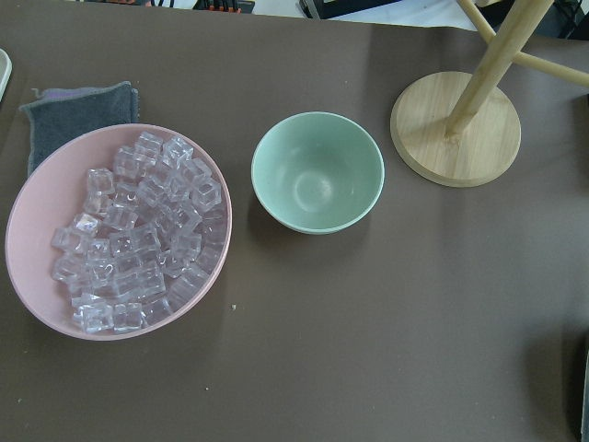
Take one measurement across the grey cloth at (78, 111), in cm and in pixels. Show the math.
Actual size ≈ 13.2 cm
Opposite edges: (30, 135), (131, 86)
Apparent size = sqrt((131 - 30)^2 + (135 - 86)^2) = 112 px
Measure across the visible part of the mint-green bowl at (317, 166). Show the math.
Actual size ≈ 13.3 cm
Opposite edges: (272, 127), (362, 216)
Apparent size = sqrt((362 - 272)^2 + (216 - 127)^2) = 127 px
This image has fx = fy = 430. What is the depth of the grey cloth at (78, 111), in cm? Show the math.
Depth = focal length * actual size / apparent size = 430 * 13.2 / 112 = 50.7 cm
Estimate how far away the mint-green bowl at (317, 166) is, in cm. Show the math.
Depth = focal length * actual size / apparent size = 430 * 13.3 / 127 = 45.0 cm
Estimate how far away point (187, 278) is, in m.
0.371
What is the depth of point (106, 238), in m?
0.430
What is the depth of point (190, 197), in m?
0.398
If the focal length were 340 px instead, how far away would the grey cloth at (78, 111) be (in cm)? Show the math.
Depth = focal length * actual size / apparent size = 340 * 13.2 / 112 = 40.1 cm
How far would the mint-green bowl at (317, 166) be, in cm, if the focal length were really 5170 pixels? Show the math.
Depth = focal length * actual size / apparent size = 5170 * 13.3 / 127 = 541.4 cm
